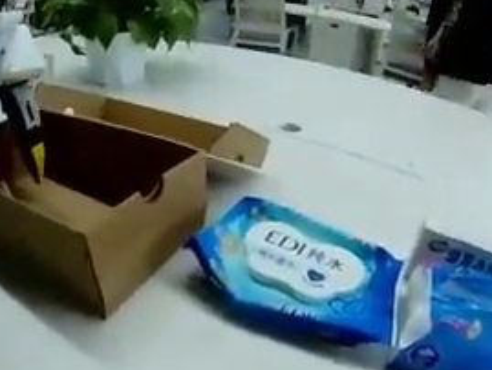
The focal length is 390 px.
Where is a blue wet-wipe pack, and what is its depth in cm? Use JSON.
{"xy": [286, 270], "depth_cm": 31.9}
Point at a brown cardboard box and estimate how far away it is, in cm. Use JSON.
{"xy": [106, 195], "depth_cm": 44.2}
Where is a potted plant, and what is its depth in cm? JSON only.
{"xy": [128, 8], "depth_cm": 68.7}
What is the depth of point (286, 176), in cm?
51.1
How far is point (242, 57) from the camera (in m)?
1.10
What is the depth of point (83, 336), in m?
0.29
